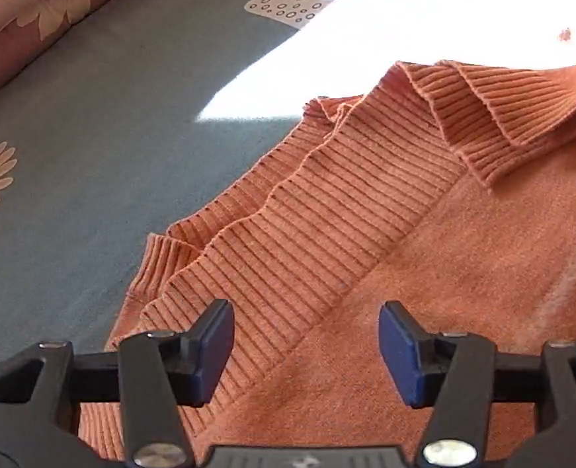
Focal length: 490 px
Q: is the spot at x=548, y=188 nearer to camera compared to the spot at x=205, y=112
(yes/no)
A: yes
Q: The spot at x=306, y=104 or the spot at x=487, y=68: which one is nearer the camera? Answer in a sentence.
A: The spot at x=487, y=68 is closest.
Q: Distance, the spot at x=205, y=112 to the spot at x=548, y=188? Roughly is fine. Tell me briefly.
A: Just about 26 cm.
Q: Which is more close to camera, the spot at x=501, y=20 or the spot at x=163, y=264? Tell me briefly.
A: the spot at x=163, y=264
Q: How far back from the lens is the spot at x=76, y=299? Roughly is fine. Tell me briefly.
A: Somewhere near 32 cm.
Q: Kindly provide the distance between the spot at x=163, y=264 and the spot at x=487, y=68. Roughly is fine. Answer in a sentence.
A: They're about 22 cm apart.
